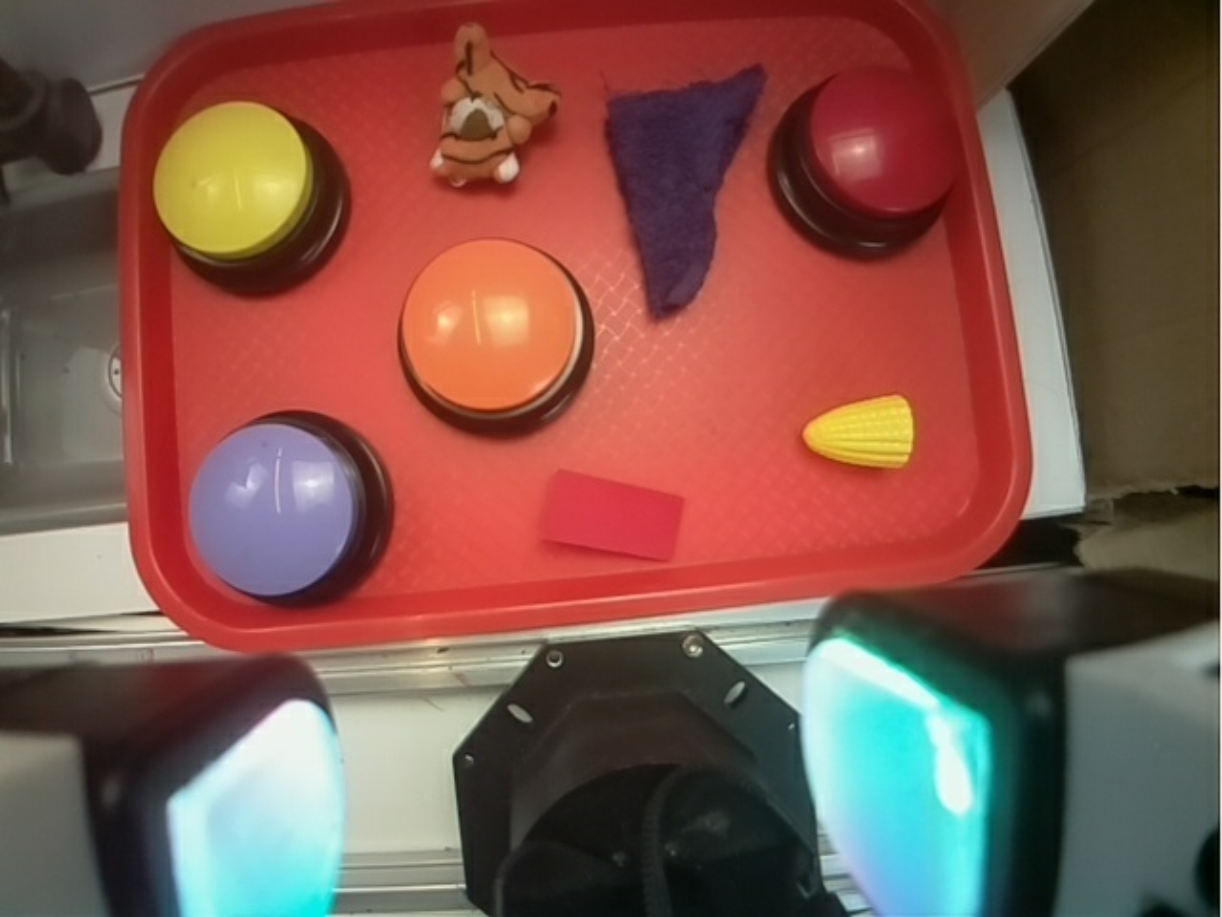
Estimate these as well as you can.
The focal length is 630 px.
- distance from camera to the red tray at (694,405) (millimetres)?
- Roughly 295 millimetres from the viewpoint.
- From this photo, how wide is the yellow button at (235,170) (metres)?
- It measures about 0.072 metres.
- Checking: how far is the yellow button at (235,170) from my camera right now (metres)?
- It's 0.263 metres away.
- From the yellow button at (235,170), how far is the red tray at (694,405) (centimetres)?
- That's roughly 22.8 centimetres.
